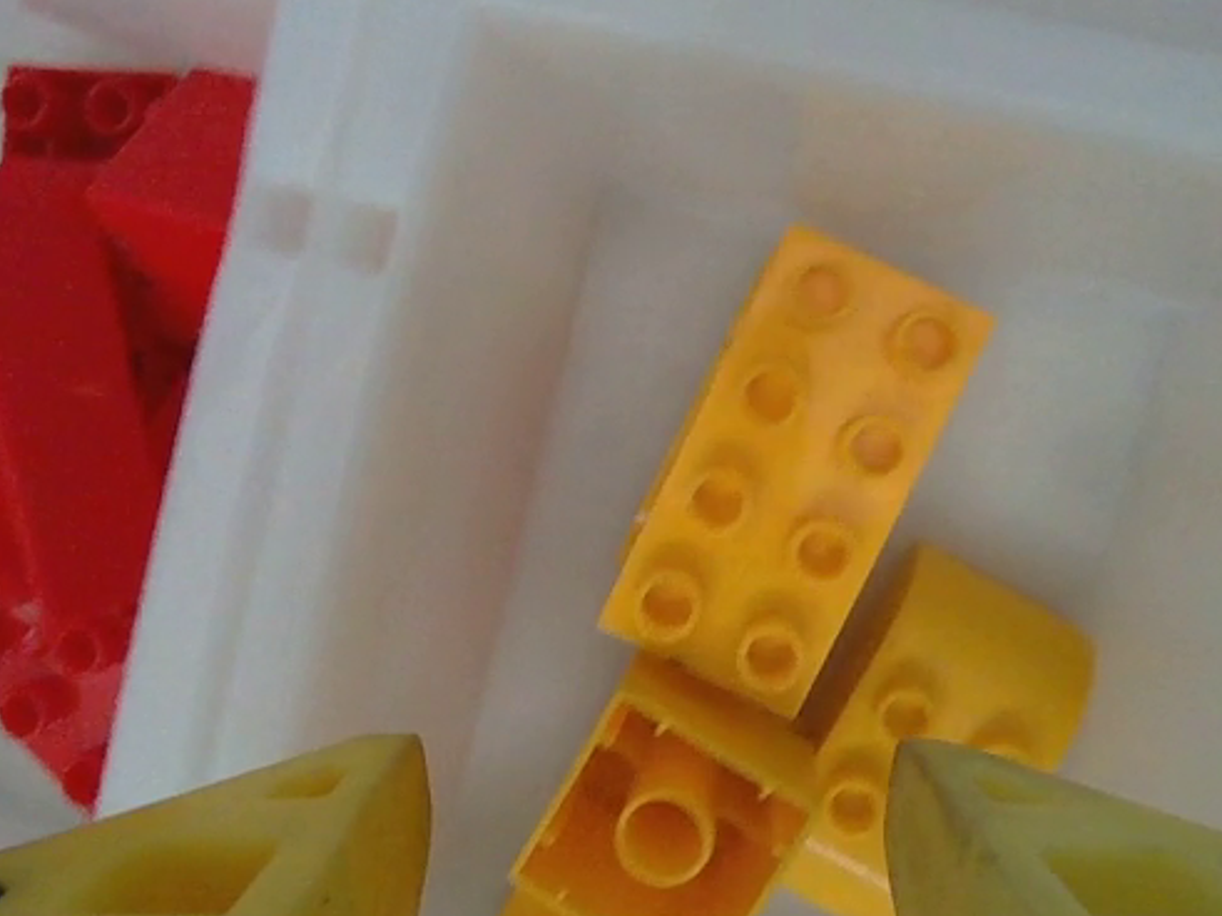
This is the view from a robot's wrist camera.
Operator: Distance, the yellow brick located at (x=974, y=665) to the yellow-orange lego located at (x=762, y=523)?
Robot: 0.042m
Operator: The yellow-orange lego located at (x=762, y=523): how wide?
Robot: 0.032m
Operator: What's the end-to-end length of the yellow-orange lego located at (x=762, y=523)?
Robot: 0.063m
